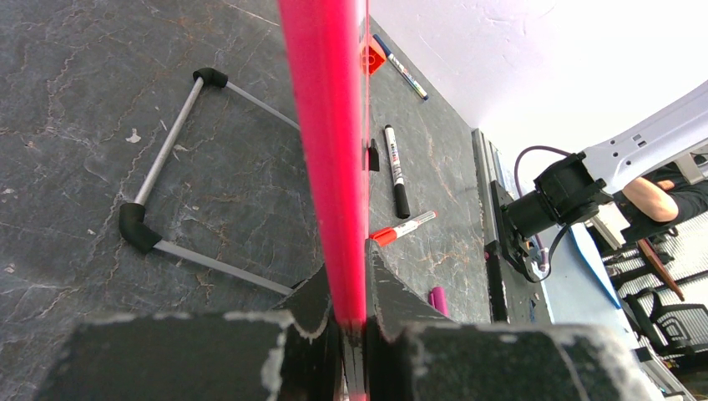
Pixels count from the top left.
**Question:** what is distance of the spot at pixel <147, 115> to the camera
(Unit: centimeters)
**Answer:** It's 21.7cm away.

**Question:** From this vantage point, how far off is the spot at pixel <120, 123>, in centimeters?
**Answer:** Approximately 20.2cm.

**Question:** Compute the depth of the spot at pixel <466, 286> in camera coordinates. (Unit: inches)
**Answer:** It's 15.4in away.

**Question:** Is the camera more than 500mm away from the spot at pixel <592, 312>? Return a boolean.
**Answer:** True

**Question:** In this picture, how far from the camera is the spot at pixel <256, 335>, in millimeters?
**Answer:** 34mm or so.

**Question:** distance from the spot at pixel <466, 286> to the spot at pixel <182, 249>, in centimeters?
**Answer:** Around 29.8cm.

